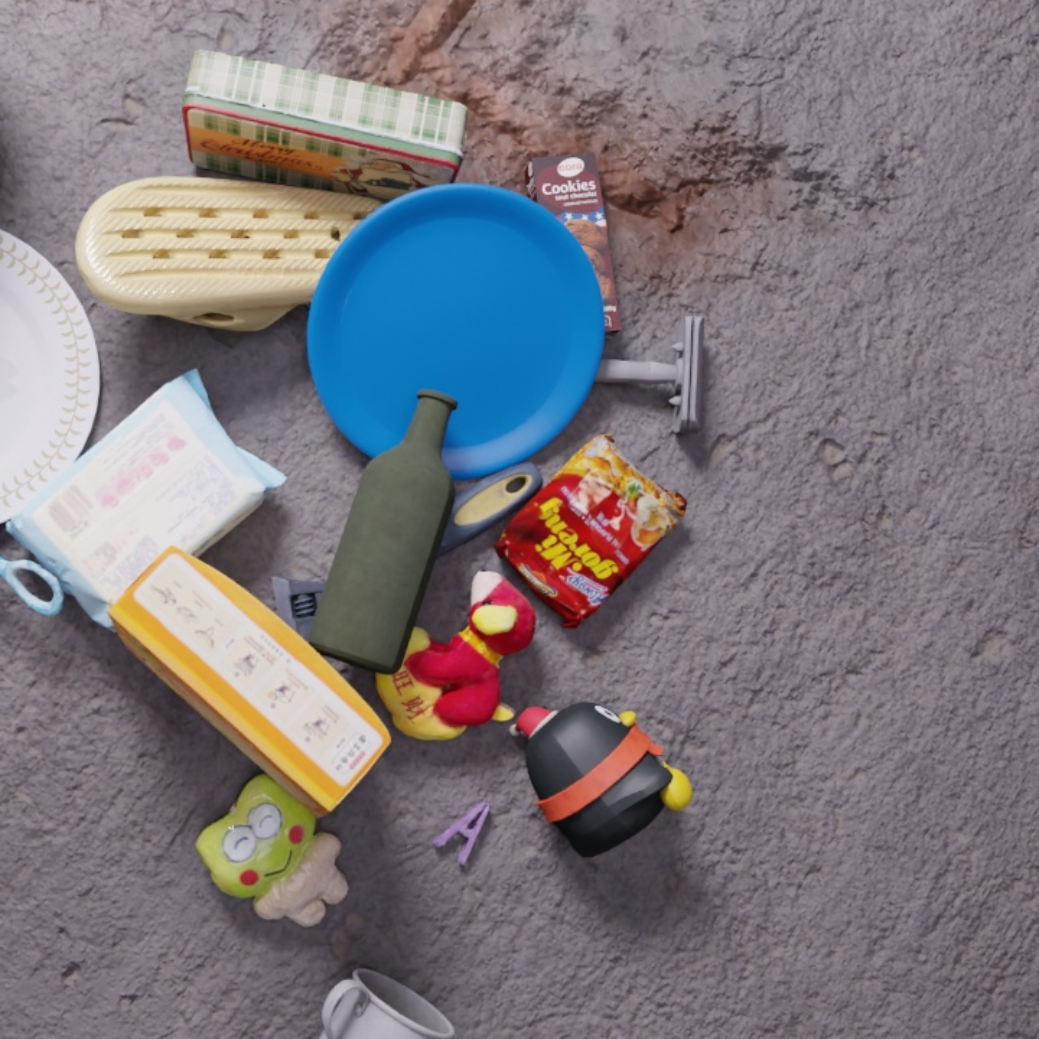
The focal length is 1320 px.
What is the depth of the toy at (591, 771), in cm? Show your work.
Endpoints: (528, 706), (608, 849)
Physical span: about 12.1 cm
Span in the image = sqrt((608 - 528)^2 + (849 - 706)^2) = 164 px
Depth = focal length * physical span / span in the image = 1320 * 12.1 / 164 = 97.4 cm
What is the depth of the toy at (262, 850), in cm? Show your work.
Endpoints: (213, 822), (319, 923)
Physical span: about 10.8 cm
Span in the image = sqrt((319 - 213)^2 + (923 - 822)^2) = 146 px
Depth = focal length * physical span / span in the image = 1320 * 10.8 / 146 = 97.6 cm
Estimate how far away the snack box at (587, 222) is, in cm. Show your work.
Endpoints: (581, 153), (608, 333)
Physical span: about 14.2 cm
Span in the image = sqrt((608 - 581)^2 + (333 - 153)^2) = 182 px
Depth = focal length * physical span / span in the image = 1320 * 14.2 / 182 = 103.0 cm
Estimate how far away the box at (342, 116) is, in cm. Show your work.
Endpoints: (183, 106), (461, 161)
Physical span: about 21.1 cm
Span in the image = sqrt((461 - 183)^2 + (161 - 106)^2) = 283 px
Depth = focal length * physical span / span in the image = 1320 * 21.1 / 283 = 98.4 cm
